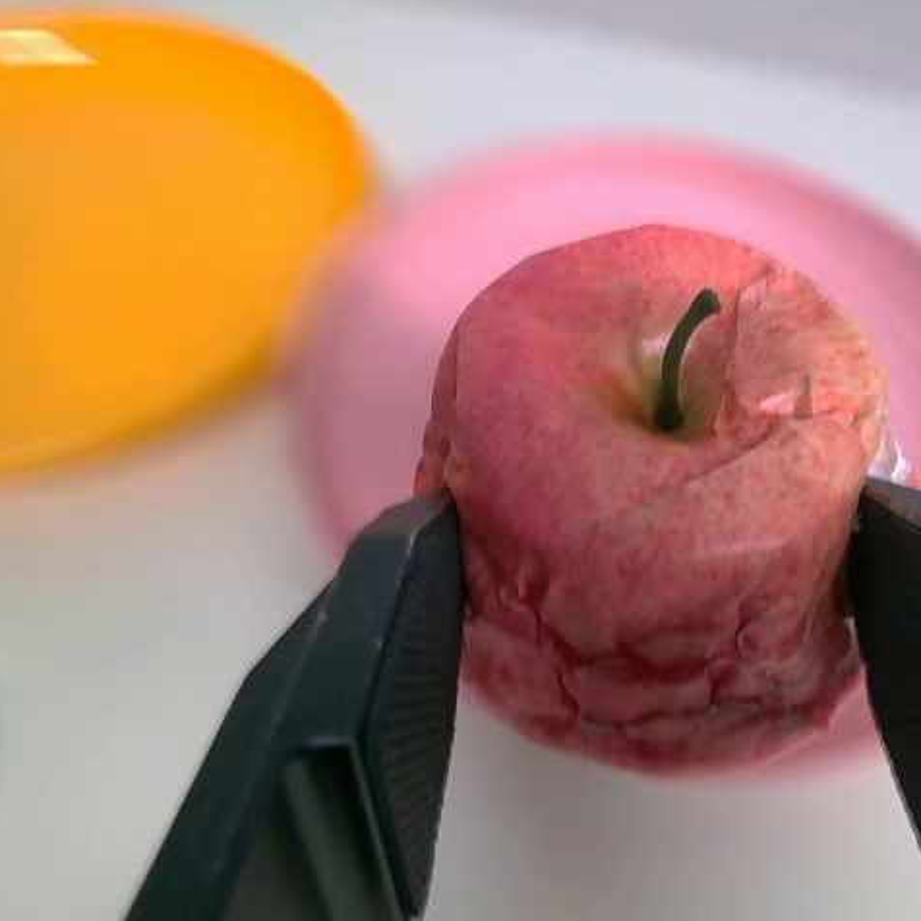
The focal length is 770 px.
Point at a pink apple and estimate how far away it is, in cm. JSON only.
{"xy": [660, 484], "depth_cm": 7.9}
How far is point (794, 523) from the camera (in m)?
0.079
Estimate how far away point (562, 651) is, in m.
0.086
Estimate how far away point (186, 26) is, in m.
0.273
